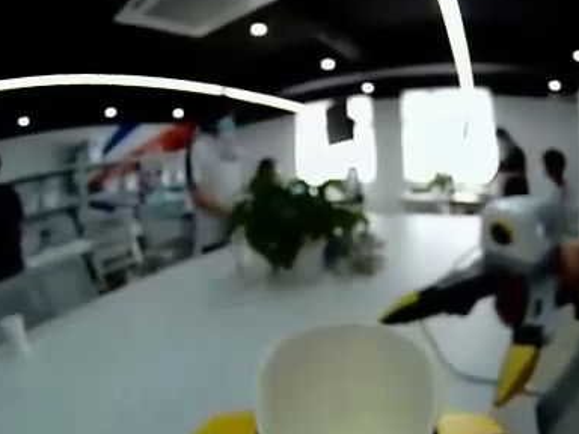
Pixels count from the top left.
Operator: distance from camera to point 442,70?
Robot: 3.893 m.
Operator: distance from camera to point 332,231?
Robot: 0.869 m.
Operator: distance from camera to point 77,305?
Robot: 0.885 m.
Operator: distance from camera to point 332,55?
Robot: 4.239 m.
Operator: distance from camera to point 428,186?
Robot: 3.902 m.
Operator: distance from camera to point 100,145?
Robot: 4.597 m.
